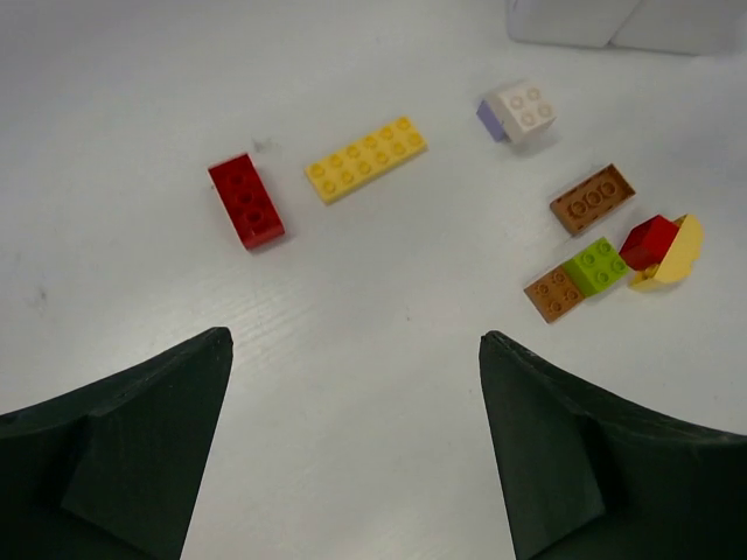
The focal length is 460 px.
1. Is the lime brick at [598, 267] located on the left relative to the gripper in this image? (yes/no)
no
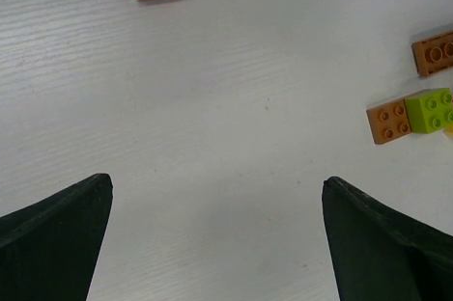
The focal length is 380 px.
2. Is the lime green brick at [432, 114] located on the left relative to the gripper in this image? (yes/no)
no
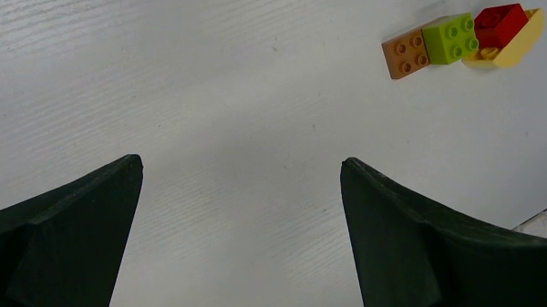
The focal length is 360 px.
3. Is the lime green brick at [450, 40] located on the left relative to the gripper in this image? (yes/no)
no
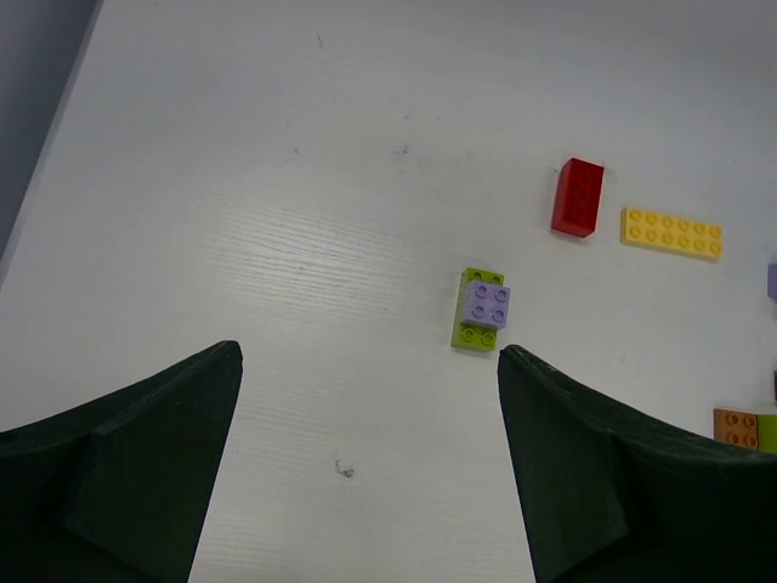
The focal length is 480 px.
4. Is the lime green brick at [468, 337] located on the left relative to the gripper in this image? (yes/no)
no
